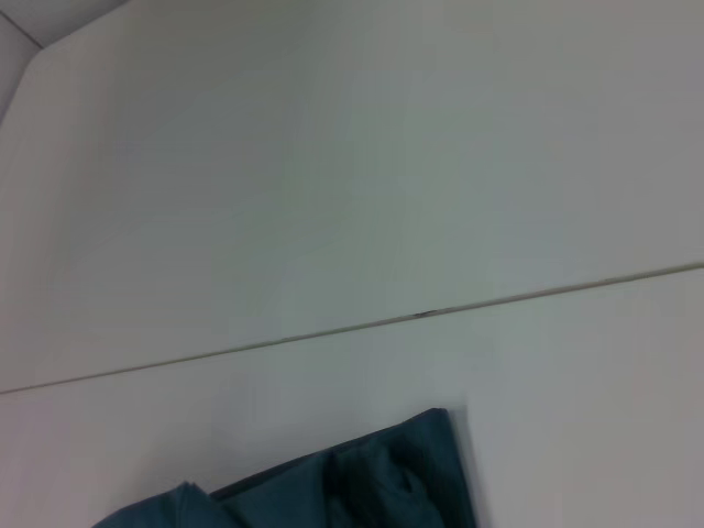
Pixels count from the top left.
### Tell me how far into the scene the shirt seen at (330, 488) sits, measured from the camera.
40.5 cm

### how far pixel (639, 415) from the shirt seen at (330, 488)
18.2 cm

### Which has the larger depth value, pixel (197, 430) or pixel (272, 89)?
pixel (272, 89)

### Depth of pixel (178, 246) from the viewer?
61.8 cm

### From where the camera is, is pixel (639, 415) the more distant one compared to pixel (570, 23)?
no

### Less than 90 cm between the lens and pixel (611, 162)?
yes

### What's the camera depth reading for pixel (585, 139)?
43.8 cm

